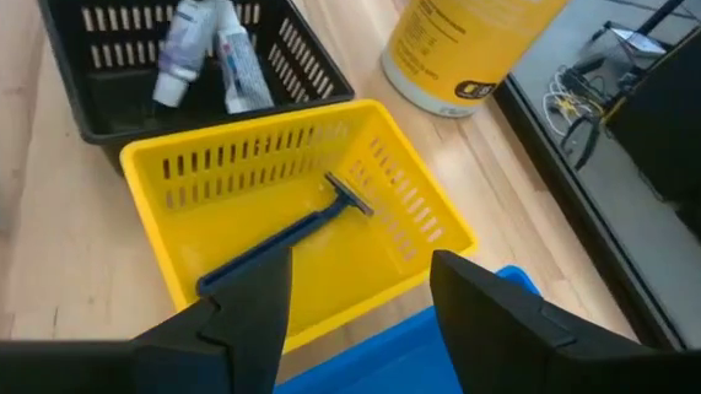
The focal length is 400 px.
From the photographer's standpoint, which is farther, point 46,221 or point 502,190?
point 502,190

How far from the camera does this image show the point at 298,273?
0.760 ft

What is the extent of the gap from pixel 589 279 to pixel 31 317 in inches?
14.32

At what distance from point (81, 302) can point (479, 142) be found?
0.321 m

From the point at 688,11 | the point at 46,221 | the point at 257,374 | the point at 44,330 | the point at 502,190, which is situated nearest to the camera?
the point at 257,374

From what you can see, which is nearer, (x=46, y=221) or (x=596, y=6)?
(x=46, y=221)

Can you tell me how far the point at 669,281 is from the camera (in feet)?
5.510

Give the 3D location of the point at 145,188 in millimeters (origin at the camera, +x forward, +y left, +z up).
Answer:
(175, 92, 4)

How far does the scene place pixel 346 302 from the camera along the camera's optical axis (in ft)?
0.761

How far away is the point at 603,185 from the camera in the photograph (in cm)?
188.3

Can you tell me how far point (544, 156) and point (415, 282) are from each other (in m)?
0.241

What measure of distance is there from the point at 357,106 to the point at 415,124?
0.383 feet

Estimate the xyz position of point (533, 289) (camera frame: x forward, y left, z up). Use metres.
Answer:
(0.214, -0.096, -0.048)

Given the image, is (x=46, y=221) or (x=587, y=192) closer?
(x=46, y=221)

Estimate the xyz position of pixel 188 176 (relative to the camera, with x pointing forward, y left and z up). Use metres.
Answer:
(0.207, 0.086, 0.011)

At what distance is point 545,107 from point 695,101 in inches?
23.69

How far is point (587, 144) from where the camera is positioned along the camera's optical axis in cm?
174.3

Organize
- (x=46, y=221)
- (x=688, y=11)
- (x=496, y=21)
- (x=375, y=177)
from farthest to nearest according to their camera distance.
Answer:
(x=688, y=11) → (x=496, y=21) → (x=375, y=177) → (x=46, y=221)

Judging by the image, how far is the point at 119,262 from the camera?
0.202 meters

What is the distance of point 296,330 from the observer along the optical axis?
0.213 metres

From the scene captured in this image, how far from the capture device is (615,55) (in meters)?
2.584

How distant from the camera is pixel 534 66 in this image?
2.411 meters

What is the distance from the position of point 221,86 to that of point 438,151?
0.596ft
